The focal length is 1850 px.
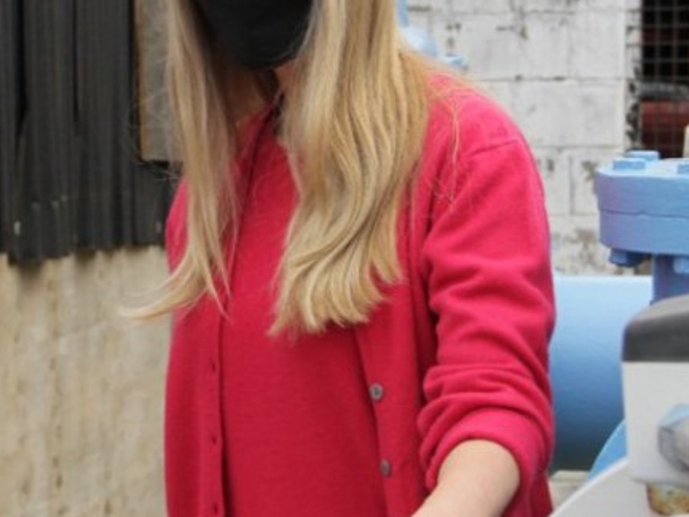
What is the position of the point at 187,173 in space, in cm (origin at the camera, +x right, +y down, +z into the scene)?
(-18, -10, 207)

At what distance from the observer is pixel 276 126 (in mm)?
2061

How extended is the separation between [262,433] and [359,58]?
1.34 feet

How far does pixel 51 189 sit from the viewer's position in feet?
17.7

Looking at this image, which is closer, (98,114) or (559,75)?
(98,114)

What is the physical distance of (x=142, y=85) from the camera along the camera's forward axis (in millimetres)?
6015

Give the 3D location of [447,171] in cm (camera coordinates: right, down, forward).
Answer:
(10, -9, 186)

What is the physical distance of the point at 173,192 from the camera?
258 inches

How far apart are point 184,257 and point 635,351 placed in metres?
0.85

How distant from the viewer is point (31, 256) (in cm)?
525

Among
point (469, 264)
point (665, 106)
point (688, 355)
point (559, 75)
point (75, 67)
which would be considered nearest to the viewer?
point (688, 355)

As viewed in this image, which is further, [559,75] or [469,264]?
[559,75]

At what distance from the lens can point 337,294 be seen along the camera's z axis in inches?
71.9

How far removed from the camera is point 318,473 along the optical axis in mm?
1935

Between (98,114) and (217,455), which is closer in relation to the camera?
(217,455)

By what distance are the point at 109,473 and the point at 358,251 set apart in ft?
13.8

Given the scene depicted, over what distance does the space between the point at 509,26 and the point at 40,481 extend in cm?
321

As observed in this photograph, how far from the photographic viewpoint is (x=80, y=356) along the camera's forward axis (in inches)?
225

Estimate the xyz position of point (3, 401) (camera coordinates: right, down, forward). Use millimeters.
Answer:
(-939, 394, 5131)

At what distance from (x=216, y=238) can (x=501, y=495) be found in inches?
19.8

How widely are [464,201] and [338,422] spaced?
0.27 m

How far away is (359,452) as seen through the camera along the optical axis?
1912 mm

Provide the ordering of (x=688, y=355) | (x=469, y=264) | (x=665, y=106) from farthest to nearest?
(x=665, y=106) > (x=469, y=264) > (x=688, y=355)
